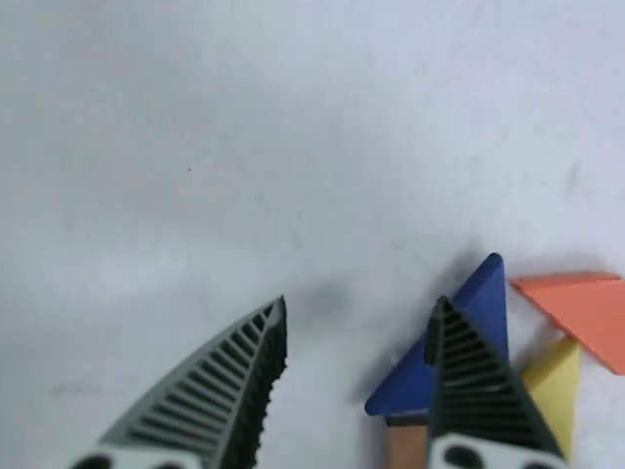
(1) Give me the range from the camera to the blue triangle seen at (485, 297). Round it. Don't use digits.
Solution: Thirteen centimetres.
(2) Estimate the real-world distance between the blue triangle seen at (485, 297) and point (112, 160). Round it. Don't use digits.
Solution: Twelve centimetres.
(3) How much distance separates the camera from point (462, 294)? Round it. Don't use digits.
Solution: Fourteen centimetres.
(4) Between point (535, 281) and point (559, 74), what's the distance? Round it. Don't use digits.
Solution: Six centimetres.
